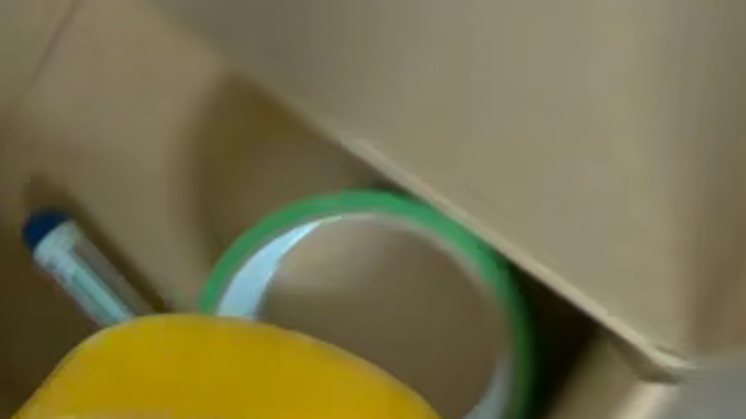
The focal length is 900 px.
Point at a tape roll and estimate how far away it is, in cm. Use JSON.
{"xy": [403, 292], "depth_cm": 27.9}
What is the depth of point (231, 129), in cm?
27.7
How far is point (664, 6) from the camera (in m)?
0.201
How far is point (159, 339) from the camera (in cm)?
10.0
